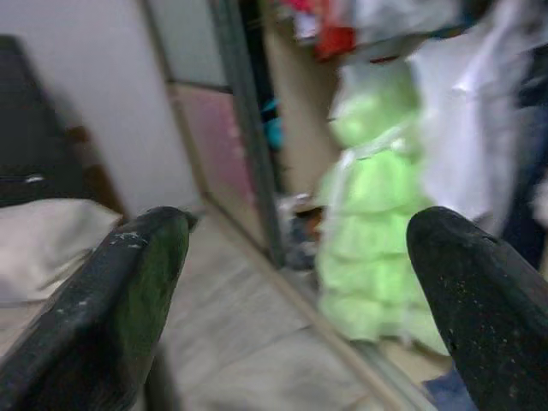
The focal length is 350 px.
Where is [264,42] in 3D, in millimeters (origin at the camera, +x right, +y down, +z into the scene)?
(-34, -442, 949)

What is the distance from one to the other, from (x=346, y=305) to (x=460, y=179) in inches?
16.35

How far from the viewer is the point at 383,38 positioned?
0.593 meters

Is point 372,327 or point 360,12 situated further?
point 372,327

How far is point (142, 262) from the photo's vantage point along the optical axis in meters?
0.068

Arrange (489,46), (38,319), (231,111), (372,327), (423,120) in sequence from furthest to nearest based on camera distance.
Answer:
(231,111)
(372,327)
(423,120)
(489,46)
(38,319)

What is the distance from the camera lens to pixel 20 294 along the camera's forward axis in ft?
2.530

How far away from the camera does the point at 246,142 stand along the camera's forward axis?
100.2 cm

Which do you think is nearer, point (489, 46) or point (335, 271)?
point (489, 46)

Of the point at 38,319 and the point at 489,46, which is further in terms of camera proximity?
the point at 489,46

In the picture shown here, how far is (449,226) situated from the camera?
0.081m

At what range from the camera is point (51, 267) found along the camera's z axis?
83.4cm

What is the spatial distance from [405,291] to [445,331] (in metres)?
0.713

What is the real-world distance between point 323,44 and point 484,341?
0.656m

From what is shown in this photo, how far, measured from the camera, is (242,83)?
0.930m

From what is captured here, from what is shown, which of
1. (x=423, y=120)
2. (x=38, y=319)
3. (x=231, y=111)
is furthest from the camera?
(x=231, y=111)

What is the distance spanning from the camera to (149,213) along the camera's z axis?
8.6 cm

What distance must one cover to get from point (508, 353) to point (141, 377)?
0.232 ft

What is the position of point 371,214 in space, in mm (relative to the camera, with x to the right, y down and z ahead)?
(201, 20, 744)

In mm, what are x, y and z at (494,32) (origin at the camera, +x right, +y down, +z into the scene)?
(296, -234, 473)

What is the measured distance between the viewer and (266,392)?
911mm
